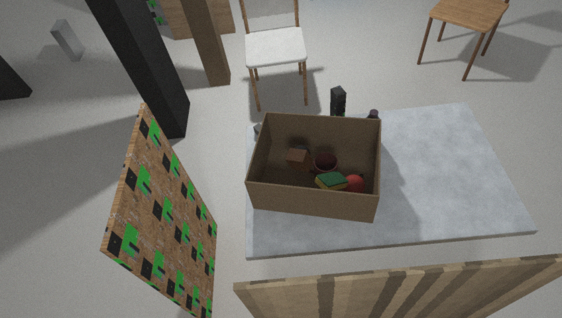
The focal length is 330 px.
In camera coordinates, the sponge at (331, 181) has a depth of 106.1 centimeters.
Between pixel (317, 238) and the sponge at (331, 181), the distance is 18.8 centimeters.
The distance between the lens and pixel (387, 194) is 113.6 centimeters.
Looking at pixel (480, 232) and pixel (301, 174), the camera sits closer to pixel (480, 232).
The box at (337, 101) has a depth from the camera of 117.9 centimeters.
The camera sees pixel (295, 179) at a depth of 120.4 centimeters.
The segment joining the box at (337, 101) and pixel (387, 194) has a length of 36.3 centimeters.
